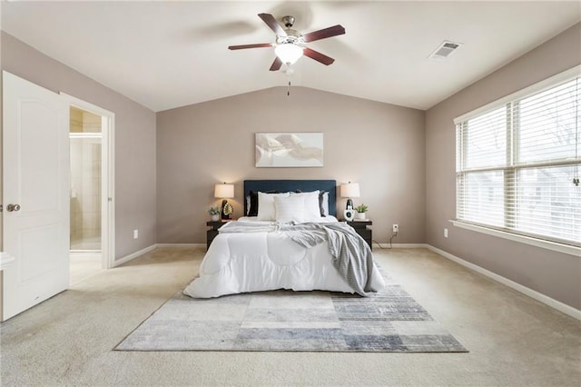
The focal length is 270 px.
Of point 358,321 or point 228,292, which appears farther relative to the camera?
point 228,292

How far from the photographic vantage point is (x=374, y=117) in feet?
16.2

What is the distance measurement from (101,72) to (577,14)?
4801 millimetres

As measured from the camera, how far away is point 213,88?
4.45m

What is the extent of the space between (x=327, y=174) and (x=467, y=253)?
2435 mm

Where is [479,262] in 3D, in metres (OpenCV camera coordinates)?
(2.45, 0.89, 3.49)

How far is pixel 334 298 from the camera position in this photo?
2.66 metres

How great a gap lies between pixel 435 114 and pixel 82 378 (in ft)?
17.6

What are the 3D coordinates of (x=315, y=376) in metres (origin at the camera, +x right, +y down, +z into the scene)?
(0.15, 1.07, 1.58)

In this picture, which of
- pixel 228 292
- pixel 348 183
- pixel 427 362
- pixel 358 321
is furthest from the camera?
pixel 348 183

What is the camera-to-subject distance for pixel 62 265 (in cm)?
289

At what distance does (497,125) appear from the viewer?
3.26m

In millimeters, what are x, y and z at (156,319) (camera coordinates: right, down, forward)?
(-1114, 1046, 2244)

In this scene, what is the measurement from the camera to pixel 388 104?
4.91 meters

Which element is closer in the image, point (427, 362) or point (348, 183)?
point (427, 362)

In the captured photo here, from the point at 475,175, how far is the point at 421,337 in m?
2.67

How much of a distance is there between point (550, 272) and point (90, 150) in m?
6.34

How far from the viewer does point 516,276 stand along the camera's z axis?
290cm

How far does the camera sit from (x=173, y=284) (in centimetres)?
309

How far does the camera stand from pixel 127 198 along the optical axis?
4.14 meters

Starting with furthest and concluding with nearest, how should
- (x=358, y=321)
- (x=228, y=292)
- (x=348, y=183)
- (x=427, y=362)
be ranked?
(x=348, y=183) → (x=228, y=292) → (x=358, y=321) → (x=427, y=362)

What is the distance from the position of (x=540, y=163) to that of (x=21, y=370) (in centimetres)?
446

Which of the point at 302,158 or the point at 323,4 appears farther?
the point at 302,158
